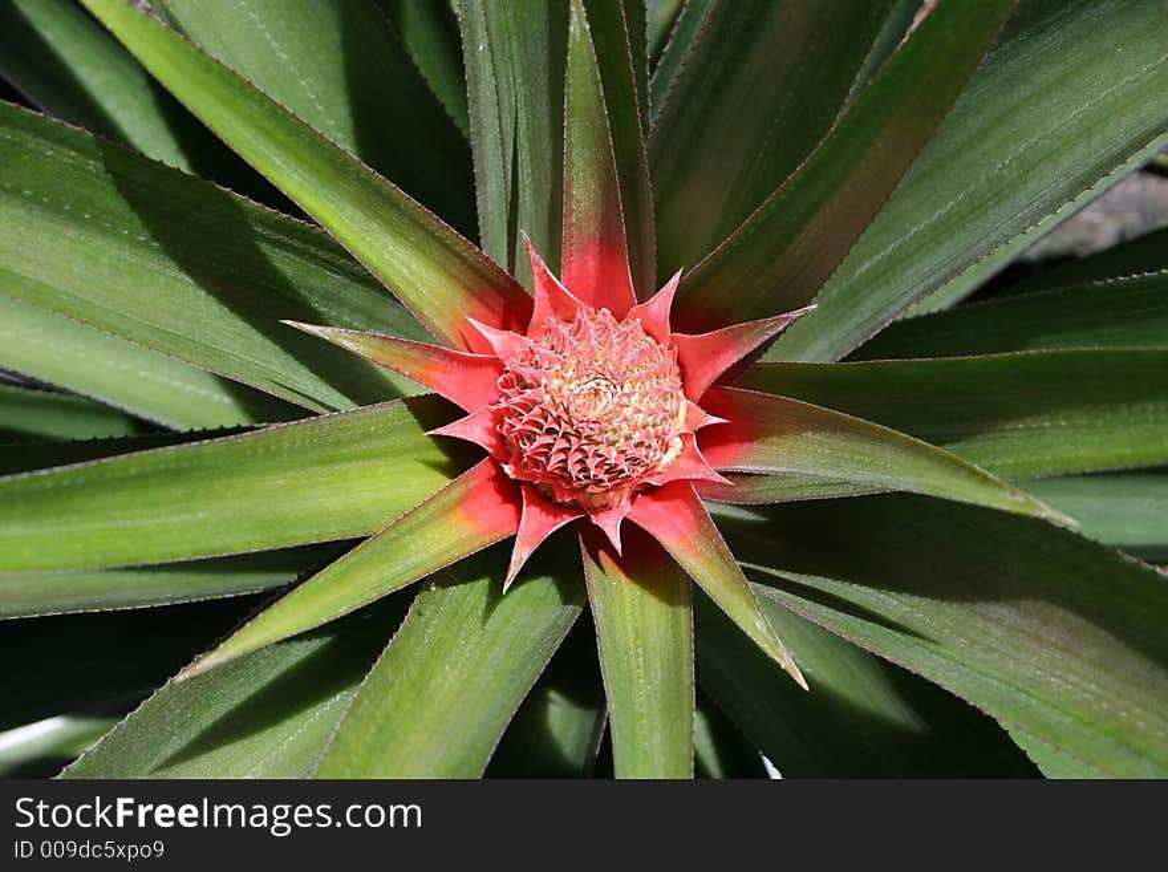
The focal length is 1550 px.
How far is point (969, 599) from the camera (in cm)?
48.9
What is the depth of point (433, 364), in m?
0.483
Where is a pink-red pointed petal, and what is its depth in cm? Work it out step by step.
Pixel: (422, 364)
Edge pixels: (284, 321), (497, 388)
Size in the image = √((497 − 284)² + (388 − 321)²) = 223 px
Physical size ≈ 7.0 cm
Depth = focal length × physical size / size in the image = 1550 × 7.0 / 223 = 48.7 cm
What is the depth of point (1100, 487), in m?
0.614
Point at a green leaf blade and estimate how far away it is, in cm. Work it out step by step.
Pixel: (846, 451)
Edge pixels: (705, 406), (1069, 520)
Size in the image = √((1069 − 705)² + (520 − 406)²) = 381 px
Physical size ≈ 11.1 cm
Depth = focal length × physical size / size in the image = 1550 × 11.1 / 381 = 45.2 cm
